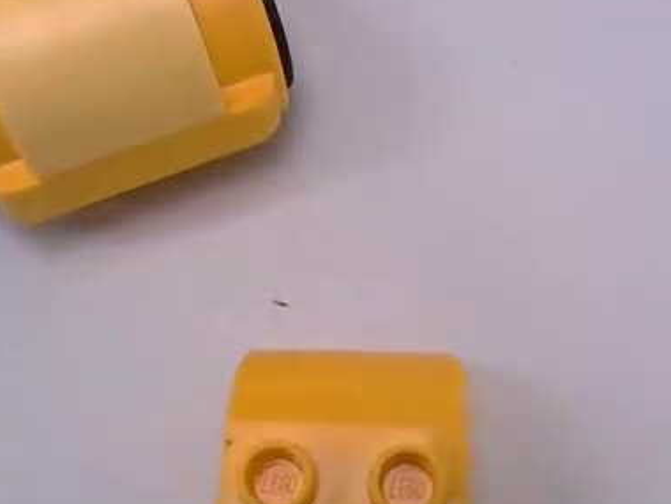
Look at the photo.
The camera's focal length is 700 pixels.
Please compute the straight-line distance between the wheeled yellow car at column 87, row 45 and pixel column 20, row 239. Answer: Just about 0.043 m.
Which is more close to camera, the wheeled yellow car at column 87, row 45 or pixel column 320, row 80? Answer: The wheeled yellow car at column 87, row 45, by the look of it.
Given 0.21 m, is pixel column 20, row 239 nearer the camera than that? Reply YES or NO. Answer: YES
